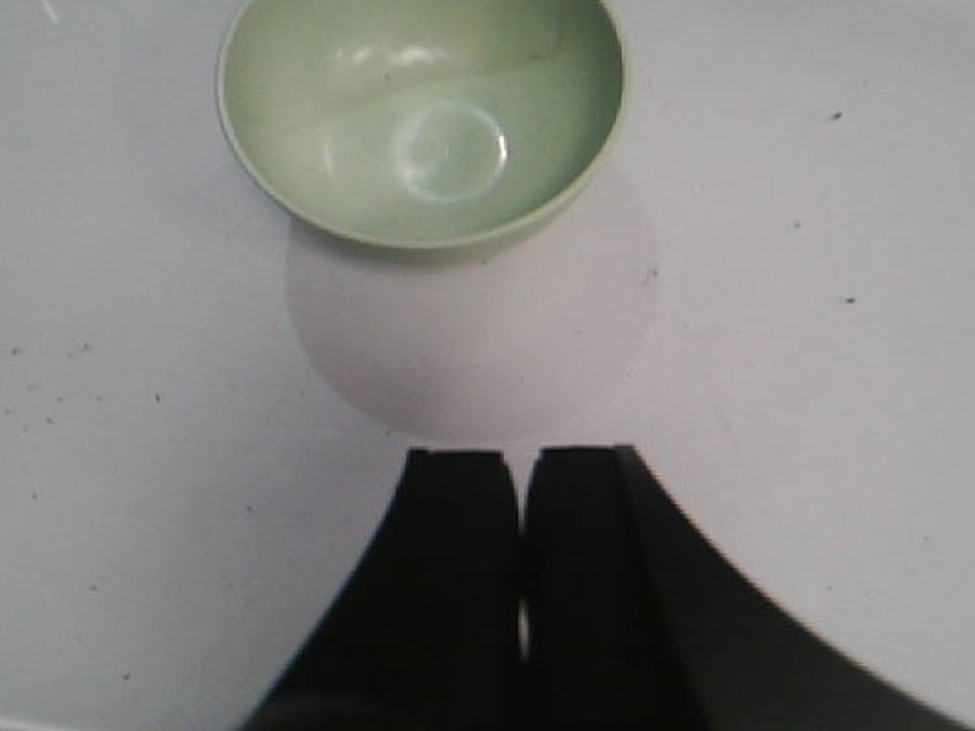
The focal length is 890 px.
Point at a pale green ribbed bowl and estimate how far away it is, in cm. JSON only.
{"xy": [423, 73], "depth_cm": 37.1}
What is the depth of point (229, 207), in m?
0.34
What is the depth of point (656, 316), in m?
0.33
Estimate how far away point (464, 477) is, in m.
0.10
